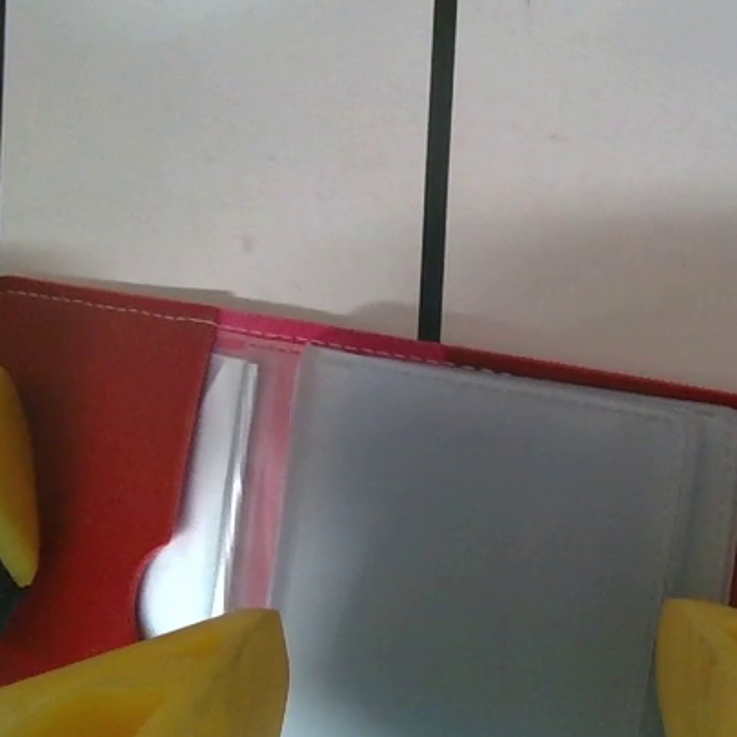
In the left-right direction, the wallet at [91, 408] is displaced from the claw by 7cm left.
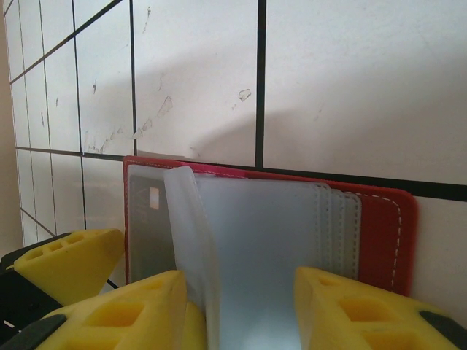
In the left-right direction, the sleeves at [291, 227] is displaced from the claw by 2cm right.
